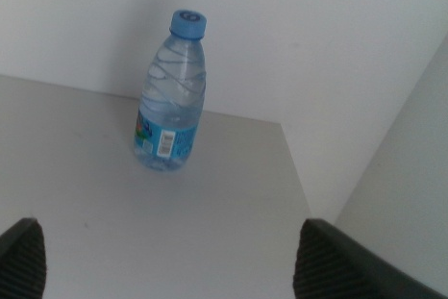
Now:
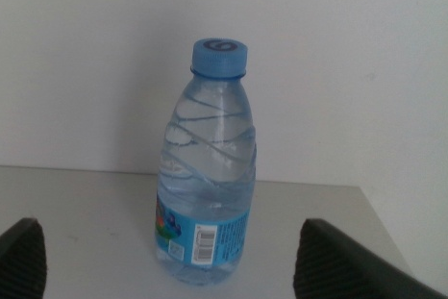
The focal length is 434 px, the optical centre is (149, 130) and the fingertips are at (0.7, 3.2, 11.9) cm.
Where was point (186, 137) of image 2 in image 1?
[162, 73]
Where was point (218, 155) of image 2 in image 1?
[180, 87]
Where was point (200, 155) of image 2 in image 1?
[169, 86]
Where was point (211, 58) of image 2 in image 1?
[183, 24]
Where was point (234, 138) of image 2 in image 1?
[191, 77]
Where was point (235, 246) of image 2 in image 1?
[185, 147]
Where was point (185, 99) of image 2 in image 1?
[163, 47]
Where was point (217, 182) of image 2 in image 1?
[178, 104]
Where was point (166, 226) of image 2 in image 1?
[143, 130]
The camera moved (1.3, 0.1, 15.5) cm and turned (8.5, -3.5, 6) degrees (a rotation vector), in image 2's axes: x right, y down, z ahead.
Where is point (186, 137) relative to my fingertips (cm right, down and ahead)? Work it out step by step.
In image 1: (162, 73)
Lens distortion: small
Without the rotation = (162, 73) rotated by (-8.5, 3.5, -6) degrees = (186, 135)
Shift in y = 135 − 137 = -2 px, too small to triangulate
Estimated depth ≈ 27.5 cm
Right of the camera = (x − centre x) × depth ÷ focal length = (186 − 149) × 27.5 ÷ 434 = 2.3 cm
Down from the camera = (y − centre y) × depth ÷ focal length = (137 − 130) × 27.5 ÷ 434 = 0.4 cm
From the fingertips = (right, down, depth) − fingertips = (2.3, 0.4, 27.5) − (0.7, 3.2, 11.9) = (1.6, -2.8, 15.6) cm
Is that point where the fingertips would close? no
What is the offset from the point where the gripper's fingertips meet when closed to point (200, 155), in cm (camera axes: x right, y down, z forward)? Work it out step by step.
In image 1: (169, 86)
Lens distortion: small
Without the rotation = (169, 86) rotated by (-8.5, 3.5, -6) degrees = (194, 147)
Shift in y = 147 − 155 = -8 px, too small to triangulate
Estimated depth ≈ 27.3 cm
Right of the camera = (x − centre x) × depth ÷ focal length = (200 − 149) × 27.3 ÷ 434 = 3.2 cm
Down from the camera = (y − centre y) × depth ÷ focal length = (155 − 130) × 27.3 ÷ 434 = 1.6 cm
From the fingertips = (right, down, depth) − fingertips = (3.2, 1.6, 27.3) − (0.7, 3.2, 11.9) = (2.5, -1.6, 15.4) cm
Is that point where the fingertips would close? no
